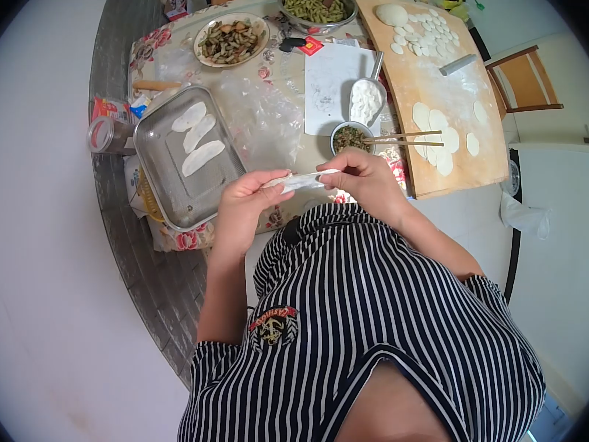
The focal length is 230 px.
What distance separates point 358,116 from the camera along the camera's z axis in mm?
548

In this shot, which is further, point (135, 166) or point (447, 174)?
point (447, 174)

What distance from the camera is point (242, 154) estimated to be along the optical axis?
1.570 feet

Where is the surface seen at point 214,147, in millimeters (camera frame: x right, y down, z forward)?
(-177, -165, 464)

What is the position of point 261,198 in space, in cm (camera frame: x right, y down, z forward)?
(-4.4, -3.0, 30.1)

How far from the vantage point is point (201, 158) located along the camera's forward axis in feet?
1.53

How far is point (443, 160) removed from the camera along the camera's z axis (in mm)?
553

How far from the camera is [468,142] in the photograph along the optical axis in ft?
1.78

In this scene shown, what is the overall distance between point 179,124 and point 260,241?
0.37 metres

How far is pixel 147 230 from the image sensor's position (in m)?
0.57

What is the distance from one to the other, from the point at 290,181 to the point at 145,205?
1.325 feet

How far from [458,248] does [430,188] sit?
1.122ft

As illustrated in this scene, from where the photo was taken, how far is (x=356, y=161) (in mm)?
272

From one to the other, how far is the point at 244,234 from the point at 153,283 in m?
0.44

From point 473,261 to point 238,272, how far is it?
384 mm

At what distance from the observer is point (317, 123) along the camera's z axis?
551 mm

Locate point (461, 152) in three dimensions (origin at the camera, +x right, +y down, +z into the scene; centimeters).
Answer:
(53.7, -22.5, 55.3)

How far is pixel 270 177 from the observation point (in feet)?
0.98

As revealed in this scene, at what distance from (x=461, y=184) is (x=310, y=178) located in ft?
1.95
